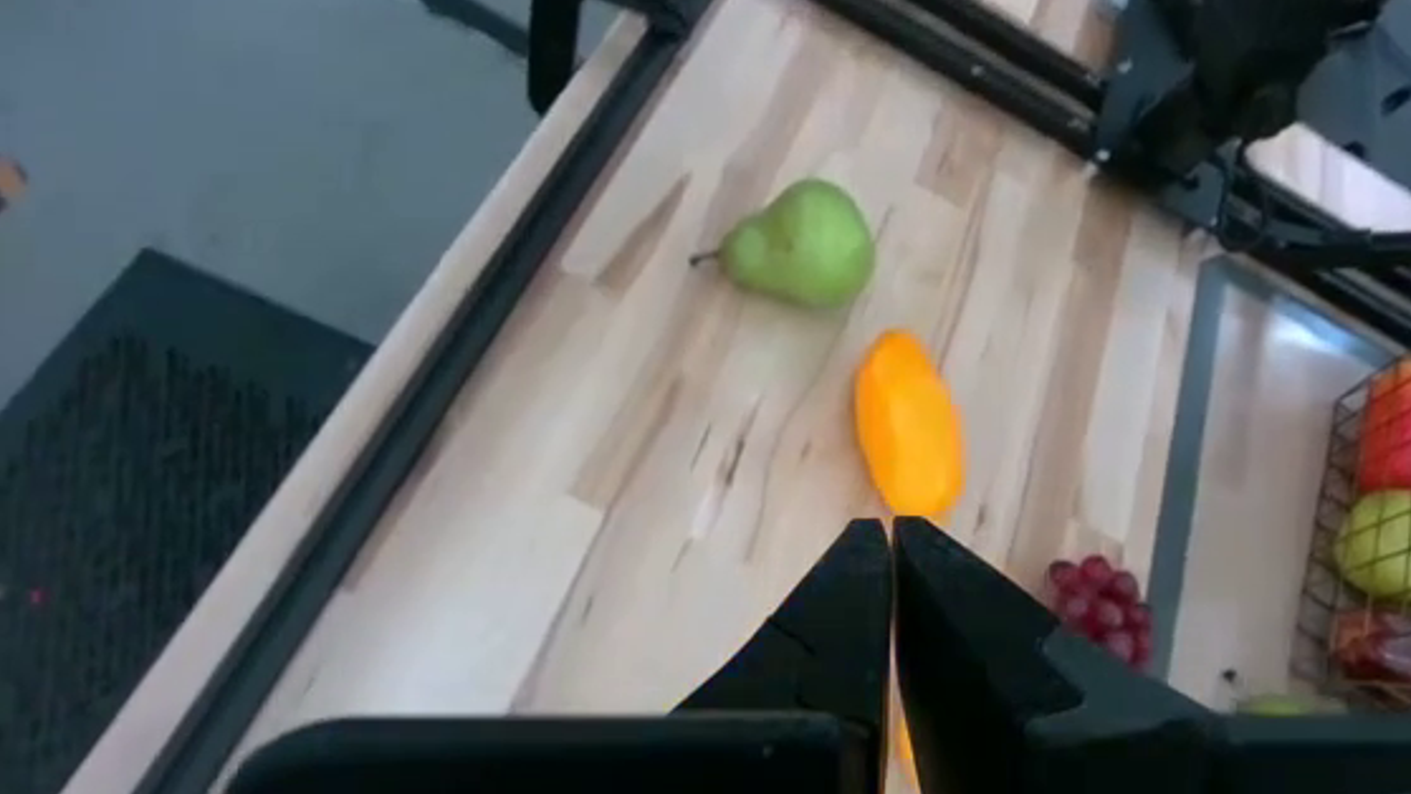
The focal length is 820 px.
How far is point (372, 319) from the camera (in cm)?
122.6
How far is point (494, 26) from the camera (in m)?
1.48
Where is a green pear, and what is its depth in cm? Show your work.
Position in the image: (805, 244)
Edges: (762, 294), (855, 201)
Size in the image = √((855 - 762)² + (294 - 201)²) = 132 px
Physical size ≈ 7.7 cm
Depth = focal length × physical size / size in the image = 820 × 7.7 / 132 = 47.8 cm
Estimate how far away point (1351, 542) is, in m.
0.55
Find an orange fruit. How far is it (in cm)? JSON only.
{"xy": [909, 423], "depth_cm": 46.0}
